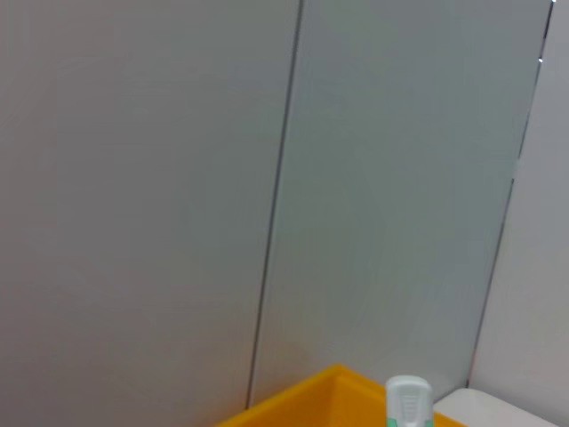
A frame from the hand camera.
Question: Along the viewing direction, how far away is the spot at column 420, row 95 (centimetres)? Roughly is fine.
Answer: The spot at column 420, row 95 is at a depth of 45 cm.

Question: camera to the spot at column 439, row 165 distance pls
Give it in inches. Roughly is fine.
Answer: The z-distance from the camera to the spot at column 439, row 165 is 20 in.

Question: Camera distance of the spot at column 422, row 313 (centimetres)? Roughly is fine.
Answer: Seen from the camera, the spot at column 422, row 313 lies at a depth of 55 cm.

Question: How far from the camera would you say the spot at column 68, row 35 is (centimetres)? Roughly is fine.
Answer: From the viewpoint of this photo, the spot at column 68, row 35 is 23 cm away.

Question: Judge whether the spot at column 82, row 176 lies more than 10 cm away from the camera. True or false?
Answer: True

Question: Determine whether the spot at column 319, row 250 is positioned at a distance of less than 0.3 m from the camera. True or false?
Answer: False

